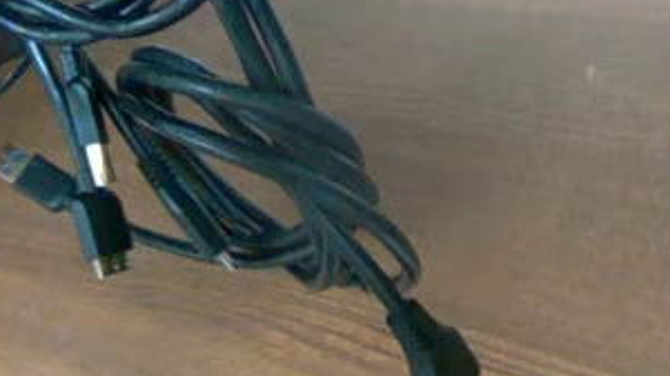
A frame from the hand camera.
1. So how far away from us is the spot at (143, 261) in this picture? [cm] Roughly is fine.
50 cm
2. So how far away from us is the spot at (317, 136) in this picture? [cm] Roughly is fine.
19 cm
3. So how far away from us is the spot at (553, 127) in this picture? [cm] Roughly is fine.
45 cm
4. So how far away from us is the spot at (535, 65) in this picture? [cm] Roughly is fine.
48 cm
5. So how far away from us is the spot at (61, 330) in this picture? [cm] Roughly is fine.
49 cm
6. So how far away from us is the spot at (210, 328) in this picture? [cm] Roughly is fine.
46 cm
